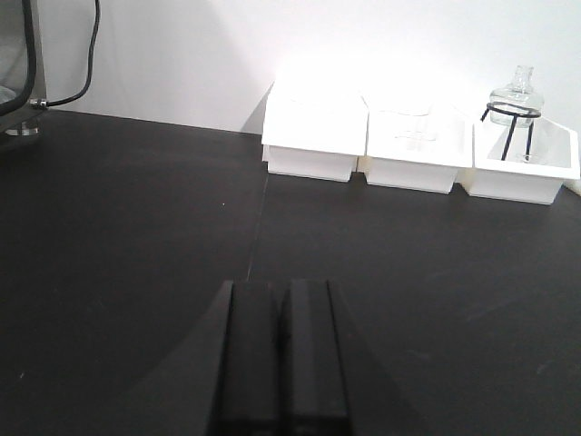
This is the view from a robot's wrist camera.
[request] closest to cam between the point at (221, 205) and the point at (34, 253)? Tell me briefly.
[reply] The nearer one is the point at (34, 253).
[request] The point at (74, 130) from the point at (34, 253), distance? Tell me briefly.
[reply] My estimate is 41.2 centimetres.
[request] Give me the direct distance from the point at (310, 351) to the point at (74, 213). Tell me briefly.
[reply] Roughly 49.8 centimetres in a straight line.
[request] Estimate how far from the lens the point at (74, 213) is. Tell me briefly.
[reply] 52.2 centimetres, roughly.
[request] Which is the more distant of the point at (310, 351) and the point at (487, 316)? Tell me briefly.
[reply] The point at (487, 316).
